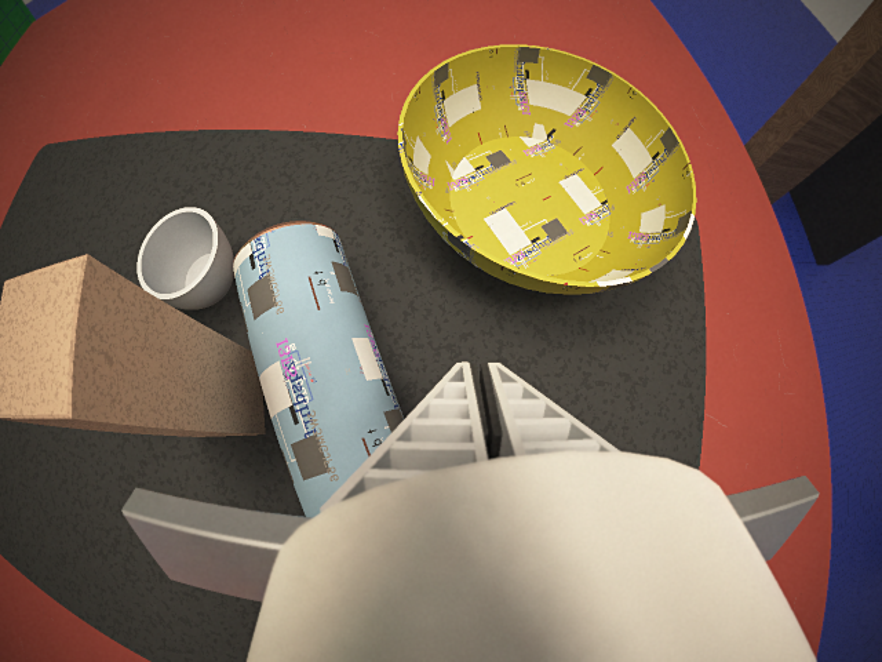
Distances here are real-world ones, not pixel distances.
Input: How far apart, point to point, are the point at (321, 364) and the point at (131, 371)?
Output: 2.7 inches.
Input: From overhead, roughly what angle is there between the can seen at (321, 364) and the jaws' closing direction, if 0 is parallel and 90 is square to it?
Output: 68 deg.
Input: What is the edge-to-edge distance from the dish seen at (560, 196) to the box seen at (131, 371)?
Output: 3.8 inches.
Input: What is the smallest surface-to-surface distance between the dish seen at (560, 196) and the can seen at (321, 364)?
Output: 1.5 inches.
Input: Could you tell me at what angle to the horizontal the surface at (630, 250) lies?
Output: 59 deg.
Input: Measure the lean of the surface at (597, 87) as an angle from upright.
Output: 14 deg.
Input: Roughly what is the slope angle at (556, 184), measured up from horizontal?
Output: 0 deg.
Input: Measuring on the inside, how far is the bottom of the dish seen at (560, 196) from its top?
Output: 2.1 inches.
